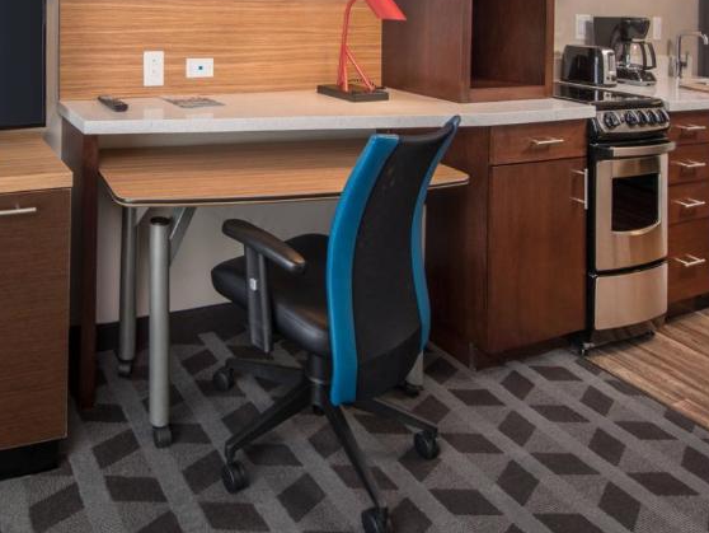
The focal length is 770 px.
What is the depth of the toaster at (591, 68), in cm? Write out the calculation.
Endpoints: (559, 66), (616, 66)
Real size ≈ 25.3 cm
Size in pixels = 616 - 559 = 57 px
Distance = focal length · real size / size in pixels = 770 · 25.3 / 57 = 341.8 cm
